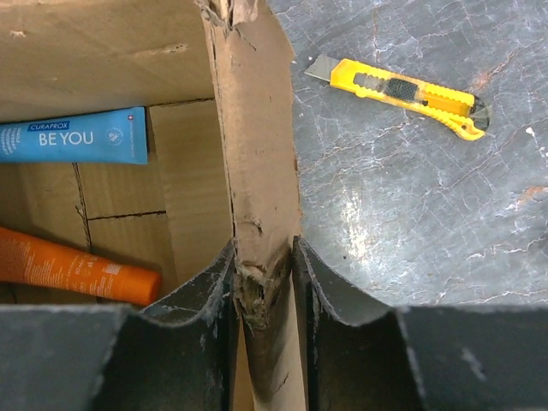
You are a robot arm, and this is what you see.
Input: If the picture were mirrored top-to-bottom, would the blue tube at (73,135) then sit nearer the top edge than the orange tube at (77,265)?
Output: no
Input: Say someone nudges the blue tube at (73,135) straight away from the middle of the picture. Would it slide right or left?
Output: left
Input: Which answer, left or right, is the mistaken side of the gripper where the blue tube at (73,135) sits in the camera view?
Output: right
